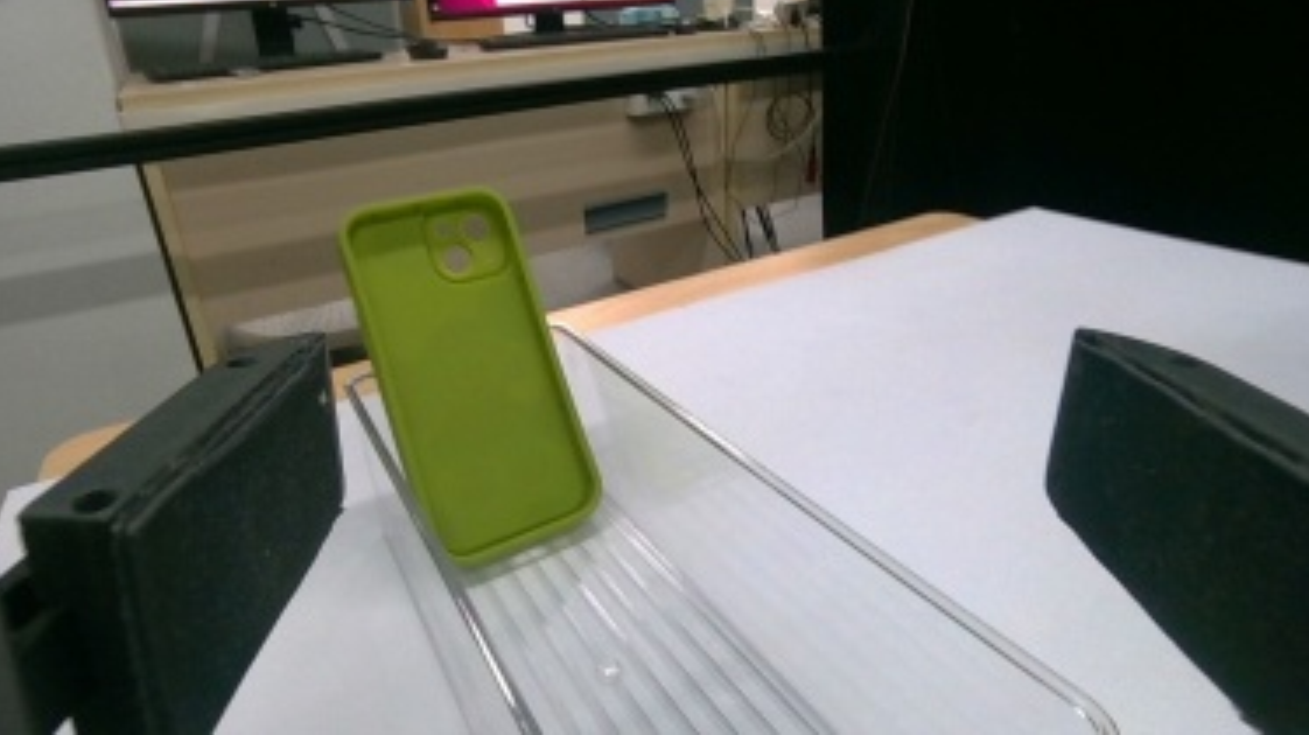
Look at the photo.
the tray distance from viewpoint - 0.201 metres
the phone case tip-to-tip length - 0.151 metres
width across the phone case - 0.076 metres
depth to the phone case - 0.322 metres
